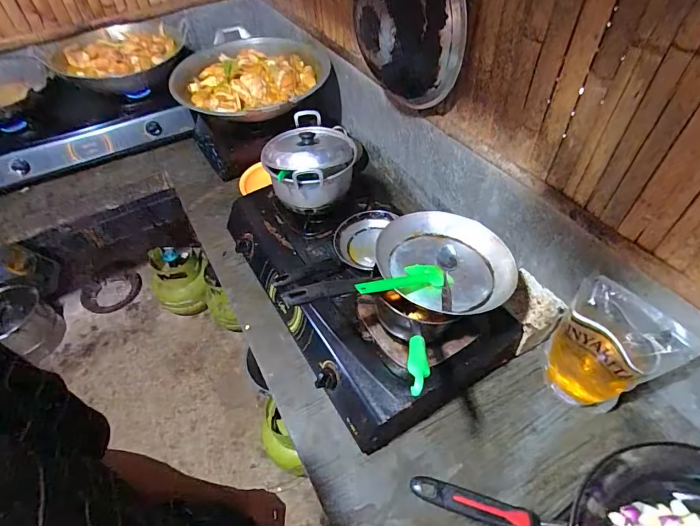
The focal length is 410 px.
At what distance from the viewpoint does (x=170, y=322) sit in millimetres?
1617

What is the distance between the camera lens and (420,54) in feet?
2.580

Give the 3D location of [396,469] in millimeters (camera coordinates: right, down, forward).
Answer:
(84, 370, 737)

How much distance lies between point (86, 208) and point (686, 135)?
135.0cm

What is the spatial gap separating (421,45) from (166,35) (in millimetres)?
810

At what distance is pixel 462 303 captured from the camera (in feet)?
2.333

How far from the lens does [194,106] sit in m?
1.033

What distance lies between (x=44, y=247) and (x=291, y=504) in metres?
1.395

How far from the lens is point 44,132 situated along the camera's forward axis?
1112 mm

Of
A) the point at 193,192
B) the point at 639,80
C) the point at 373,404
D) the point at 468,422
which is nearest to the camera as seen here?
the point at 639,80

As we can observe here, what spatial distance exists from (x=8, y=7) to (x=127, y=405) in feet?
3.980

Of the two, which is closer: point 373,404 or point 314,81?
point 373,404

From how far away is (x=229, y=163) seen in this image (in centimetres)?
121.4

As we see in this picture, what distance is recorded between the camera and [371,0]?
720 mm

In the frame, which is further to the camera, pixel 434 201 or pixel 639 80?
pixel 434 201

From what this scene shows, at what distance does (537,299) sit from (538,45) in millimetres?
464

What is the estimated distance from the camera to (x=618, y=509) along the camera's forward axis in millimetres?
545

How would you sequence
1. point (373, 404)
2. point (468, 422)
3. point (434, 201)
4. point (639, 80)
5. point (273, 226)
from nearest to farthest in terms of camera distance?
point (639, 80), point (373, 404), point (468, 422), point (273, 226), point (434, 201)

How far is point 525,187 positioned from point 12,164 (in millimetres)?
1281

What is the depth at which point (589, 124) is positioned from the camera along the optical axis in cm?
62.3

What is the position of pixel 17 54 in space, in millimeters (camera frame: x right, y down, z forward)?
(-856, -537, 1056)

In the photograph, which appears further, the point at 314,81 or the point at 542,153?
the point at 314,81

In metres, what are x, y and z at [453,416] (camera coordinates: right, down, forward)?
(0.200, 0.297, 0.794)
